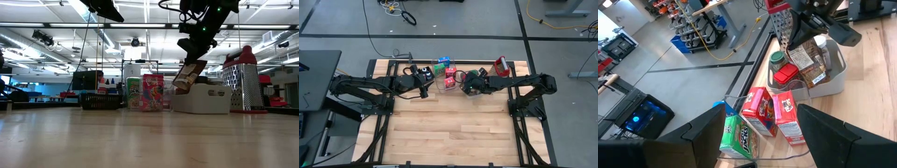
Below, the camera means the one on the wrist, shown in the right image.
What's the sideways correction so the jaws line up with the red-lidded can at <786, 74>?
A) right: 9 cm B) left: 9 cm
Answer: A
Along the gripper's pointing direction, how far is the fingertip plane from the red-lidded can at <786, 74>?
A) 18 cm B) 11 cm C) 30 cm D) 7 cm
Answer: C
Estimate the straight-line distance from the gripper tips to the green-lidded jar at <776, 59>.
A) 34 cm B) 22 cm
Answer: A
